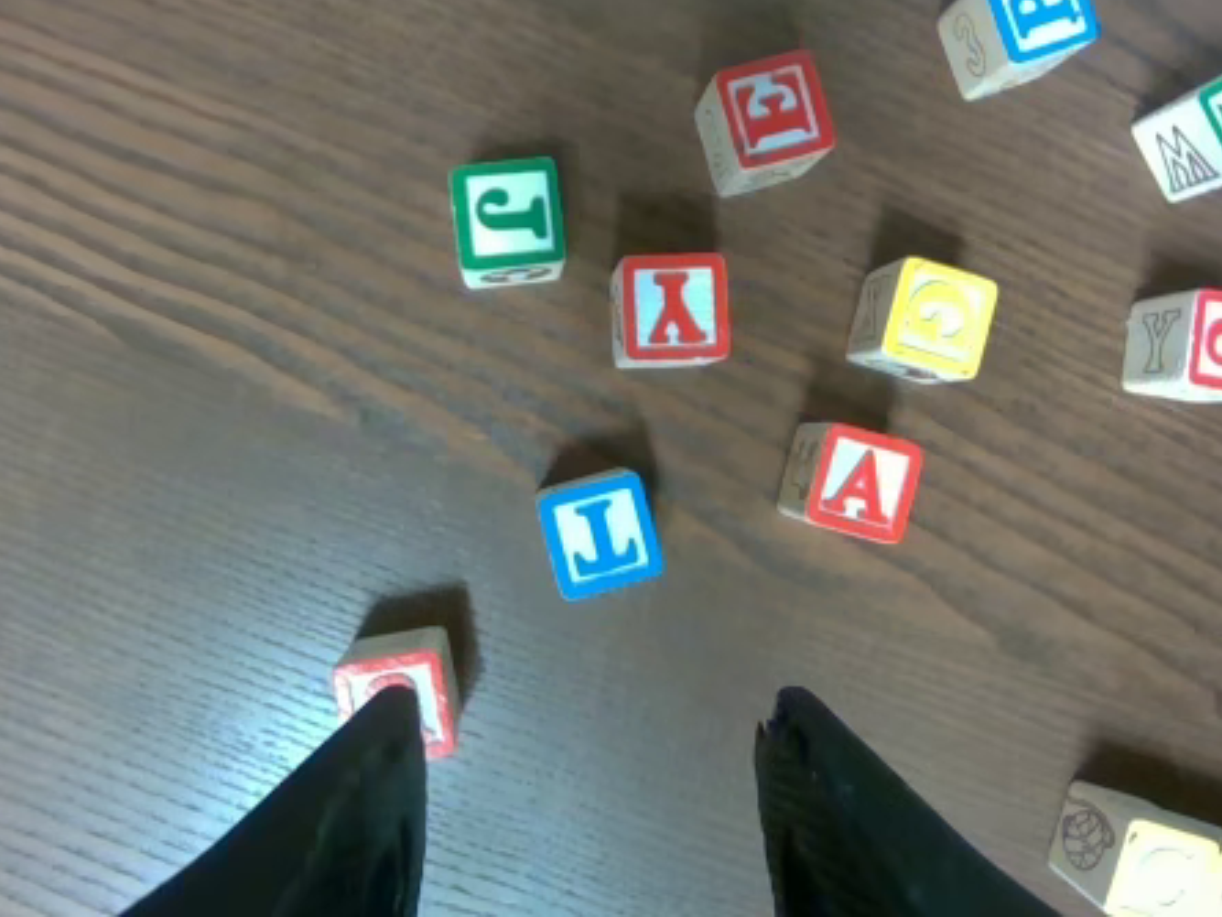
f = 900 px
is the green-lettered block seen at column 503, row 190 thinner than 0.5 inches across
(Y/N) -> N.
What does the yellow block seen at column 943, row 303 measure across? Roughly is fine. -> About 1 inch.
